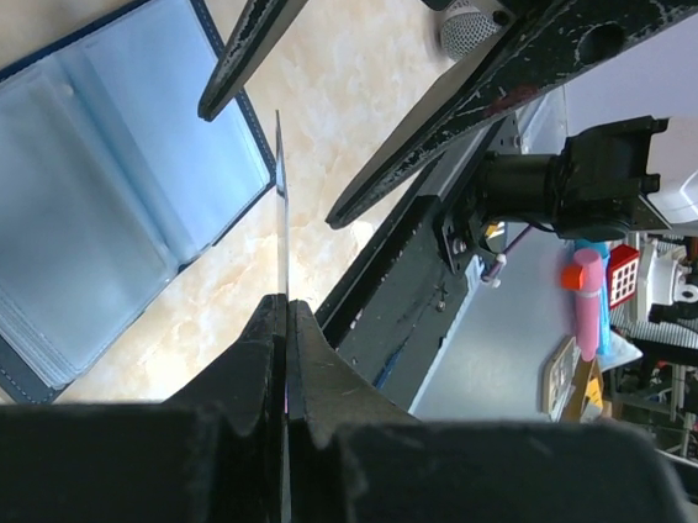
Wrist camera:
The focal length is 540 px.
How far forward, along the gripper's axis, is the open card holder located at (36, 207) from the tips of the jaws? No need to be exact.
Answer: Approx. 4cm.
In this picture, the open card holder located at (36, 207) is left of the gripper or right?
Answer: Pretty sure it's left.
